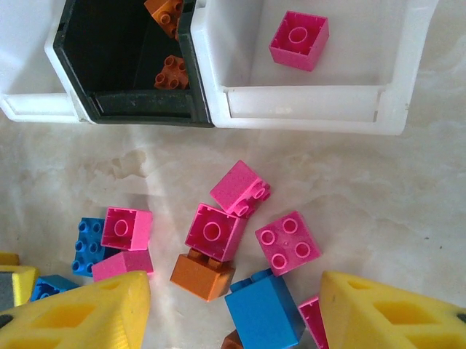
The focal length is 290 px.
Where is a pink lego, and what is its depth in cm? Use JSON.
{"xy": [300, 39], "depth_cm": 20.6}
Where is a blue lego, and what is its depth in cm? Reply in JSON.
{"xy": [264, 312], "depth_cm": 16.5}
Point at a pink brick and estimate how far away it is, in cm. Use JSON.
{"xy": [238, 193], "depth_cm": 18.7}
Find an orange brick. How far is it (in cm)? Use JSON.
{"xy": [204, 276], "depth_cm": 18.3}
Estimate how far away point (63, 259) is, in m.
0.272
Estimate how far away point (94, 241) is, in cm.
23.4
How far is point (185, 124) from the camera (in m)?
0.218
